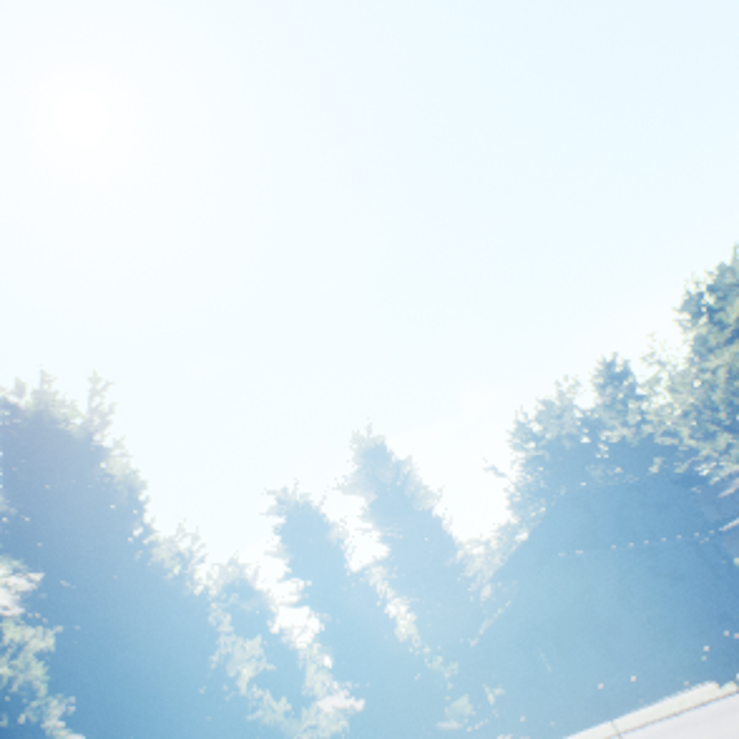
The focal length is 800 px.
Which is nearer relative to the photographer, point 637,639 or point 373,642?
point 637,639

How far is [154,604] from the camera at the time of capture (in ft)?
59.1

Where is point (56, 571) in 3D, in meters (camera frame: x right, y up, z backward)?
(-7.84, -5.17, -19.32)

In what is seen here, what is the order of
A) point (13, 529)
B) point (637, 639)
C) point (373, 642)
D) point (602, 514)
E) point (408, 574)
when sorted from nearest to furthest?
1. point (13, 529)
2. point (637, 639)
3. point (373, 642)
4. point (602, 514)
5. point (408, 574)

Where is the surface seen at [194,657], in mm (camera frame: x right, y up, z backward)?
(-4414, -7345, -19272)

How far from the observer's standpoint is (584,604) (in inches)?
1366

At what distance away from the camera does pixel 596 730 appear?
27042 mm

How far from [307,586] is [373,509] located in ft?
92.5

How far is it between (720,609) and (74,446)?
26168 mm

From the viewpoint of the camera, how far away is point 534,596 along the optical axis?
3570 centimetres

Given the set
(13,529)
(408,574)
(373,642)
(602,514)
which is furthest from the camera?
(408,574)

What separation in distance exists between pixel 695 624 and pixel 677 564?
256cm

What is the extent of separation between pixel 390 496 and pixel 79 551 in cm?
4748

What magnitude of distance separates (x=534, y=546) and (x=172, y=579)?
3095 centimetres

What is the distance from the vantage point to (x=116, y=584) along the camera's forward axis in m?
20.1

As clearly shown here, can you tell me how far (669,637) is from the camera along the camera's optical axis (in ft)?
108

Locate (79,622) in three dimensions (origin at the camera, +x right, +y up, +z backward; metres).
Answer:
(-7.21, -6.36, -19.01)

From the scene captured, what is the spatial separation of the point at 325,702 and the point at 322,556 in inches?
852

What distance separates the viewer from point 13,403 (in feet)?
74.0

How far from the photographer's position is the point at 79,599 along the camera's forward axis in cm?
1955

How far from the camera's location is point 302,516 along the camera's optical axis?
126 feet

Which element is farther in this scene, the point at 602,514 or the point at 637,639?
the point at 602,514
